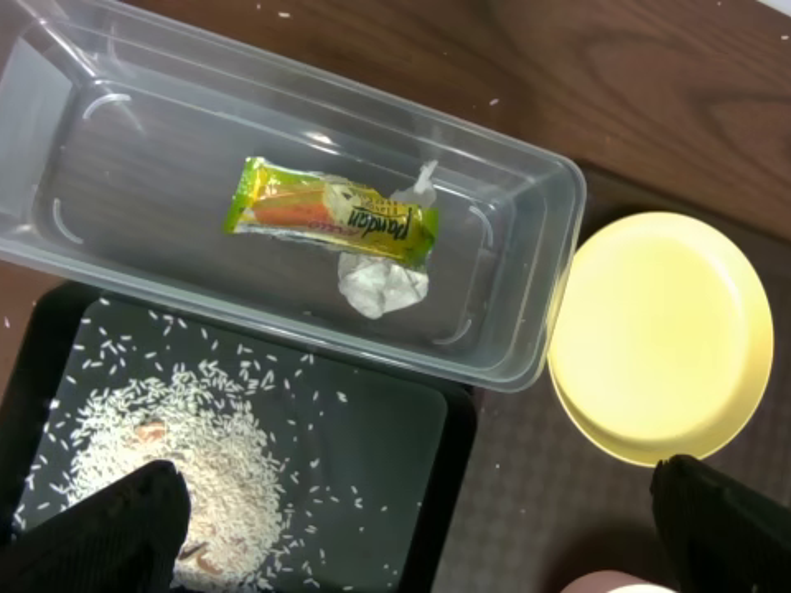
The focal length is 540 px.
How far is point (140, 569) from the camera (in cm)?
8.3
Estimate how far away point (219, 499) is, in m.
0.35
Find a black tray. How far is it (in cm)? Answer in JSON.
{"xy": [406, 410], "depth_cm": 37.8}
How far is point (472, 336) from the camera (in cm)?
38.1
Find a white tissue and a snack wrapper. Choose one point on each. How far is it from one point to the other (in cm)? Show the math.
White tissue: at (381, 287), depth ≈ 34.2 cm
Snack wrapper: at (307, 206), depth ≈ 33.9 cm
Offset in the image plane ≈ 6.9 cm
Depth offset = 34.2 - 33.9 = 0.3 cm
Total distance = √(offset in the image plane² + depth offset²) = √(6.9² + 0.3²) = 6.9 cm
